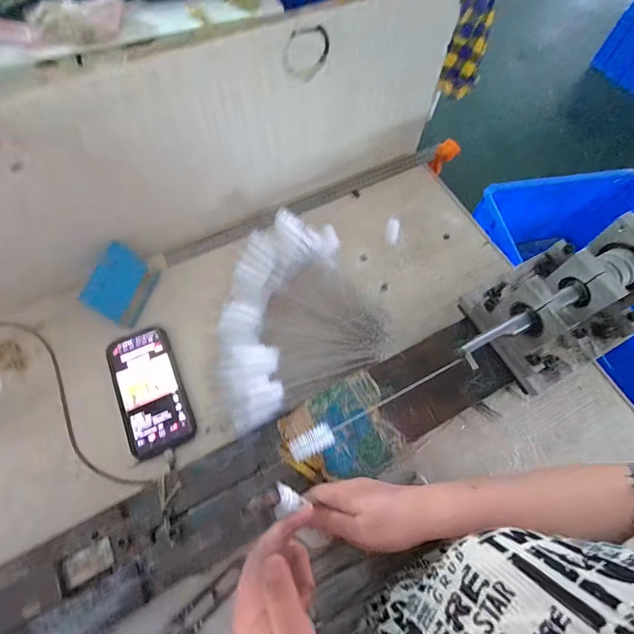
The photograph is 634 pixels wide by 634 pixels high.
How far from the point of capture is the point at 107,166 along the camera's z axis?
447 mm

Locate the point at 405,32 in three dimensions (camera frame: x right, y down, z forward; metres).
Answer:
(0.116, -0.372, 0.485)

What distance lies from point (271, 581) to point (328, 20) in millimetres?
540

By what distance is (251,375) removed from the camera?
1.323 feet

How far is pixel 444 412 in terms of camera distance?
45.9 centimetres

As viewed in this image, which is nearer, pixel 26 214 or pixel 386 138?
pixel 26 214

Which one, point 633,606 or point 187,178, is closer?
point 633,606

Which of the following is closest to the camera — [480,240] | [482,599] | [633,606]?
[633,606]

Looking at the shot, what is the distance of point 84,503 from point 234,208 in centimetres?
43.6

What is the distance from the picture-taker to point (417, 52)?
52.2 cm

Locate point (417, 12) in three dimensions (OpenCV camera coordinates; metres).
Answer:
(0.127, -0.384, 0.467)

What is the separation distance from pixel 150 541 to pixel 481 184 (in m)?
1.442

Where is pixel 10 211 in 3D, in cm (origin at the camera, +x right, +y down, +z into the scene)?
(-36.0, -12.4, 43.6)

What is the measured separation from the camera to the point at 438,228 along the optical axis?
62.0 centimetres

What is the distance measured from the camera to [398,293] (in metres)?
0.581

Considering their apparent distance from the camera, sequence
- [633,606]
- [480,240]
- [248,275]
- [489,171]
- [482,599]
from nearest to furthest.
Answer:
[633,606] < [482,599] < [248,275] < [480,240] < [489,171]

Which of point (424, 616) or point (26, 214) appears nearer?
point (424, 616)

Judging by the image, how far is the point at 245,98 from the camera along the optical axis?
1.475 feet

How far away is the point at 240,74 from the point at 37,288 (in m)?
0.392

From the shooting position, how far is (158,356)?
506 mm

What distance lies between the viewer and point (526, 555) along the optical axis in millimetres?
239

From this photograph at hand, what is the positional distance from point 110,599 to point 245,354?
266 mm

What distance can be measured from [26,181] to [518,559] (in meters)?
0.579
